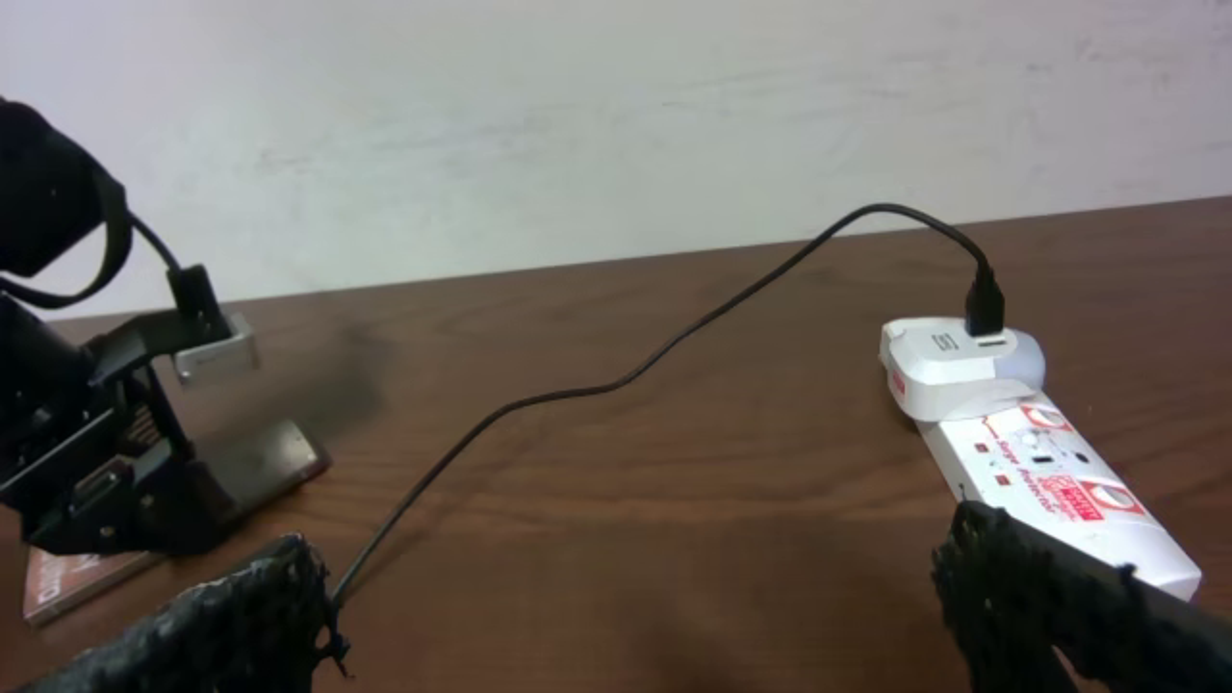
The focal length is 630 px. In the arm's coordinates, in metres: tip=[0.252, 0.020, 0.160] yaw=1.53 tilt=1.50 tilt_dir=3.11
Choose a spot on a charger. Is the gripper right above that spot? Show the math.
Charger: at (576, 393)
Where the gripper would land: below the picture
Error right in the picture ~ -0.049 m
Error up in the picture ~ 0.300 m
Picture right, in the arm's axes = (cos(yaw), sin(yaw)) = (cos(1.53), sin(1.53)) = (0.041, 0.999)
Picture up, in the arm's axes = (-sin(yaw), cos(yaw)) = (-0.999, 0.041)
Move = error right * picture right + error up * picture up = -0.049 * (0.041, 0.999) + 0.300 * (-0.999, 0.041) = (-0.302, -0.037) m
New position = tip + move = (0.252, 0.020) + (-0.302, -0.037) = (-0.050, -0.017) m
Length of the move = sqrt((-0.302)**2 + (-0.037)**2) = 0.304 m
Lined up (within 0.02 m)? 0.304 >= 0.02, so no
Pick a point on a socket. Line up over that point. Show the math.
Socket: at (1032, 462)
Where the gripper would land: below the picture
Error right in the picture ~ 0.175 m
Error up in the picture ~ 0.157 m
Picture right, in the arm's axes = (cos(yaw), sin(yaw)) = (cos(1.53), sin(1.53)) = (0.041, 0.999)
Picture up, in the arm's axes = (-sin(yaw), cos(yaw)) = (-0.999, 0.041)
Move = error right * picture right + error up * picture up = 0.175 * (0.041, 0.999) + 0.157 * (-0.999, 0.041) = (-0.150, 0.181) m
New position = tip + move = (0.252, 0.020) + (-0.150, 0.181) = (0.102, 0.201) m
Length of the move = sqrt((-0.150)**2 + 0.181**2) = 0.235 m
Lined up before the move (within 0.02 m)? 0.235 >= 0.02, so no
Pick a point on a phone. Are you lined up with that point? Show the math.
Phone: at (260, 462)
Where the gripper would land: below the picture
Error right in the picture ~ -0.261 m
Error up in the picture ~ 0.258 m
Picture right, in the arm's axes = (cos(yaw), sin(yaw)) = (cos(1.53), sin(1.53)) = (0.041, 0.999)
Picture up, in the arm's axes = (-sin(yaw), cos(yaw)) = (-0.999, 0.041)
Move = error right * picture right + error up * picture up = -0.261 * (0.041, 0.999) + 0.258 * (-0.999, 0.041) = (-0.268, -0.250) m
New position = tip + move = (0.252, 0.020) + (-0.268, -0.250) = (-0.016, -0.230) m
Length of the move = sqrt((-0.268)**2 + (-0.250)**2) = 0.367 m
Lined up (within 0.02 m)? 0.367 >= 0.02, so no
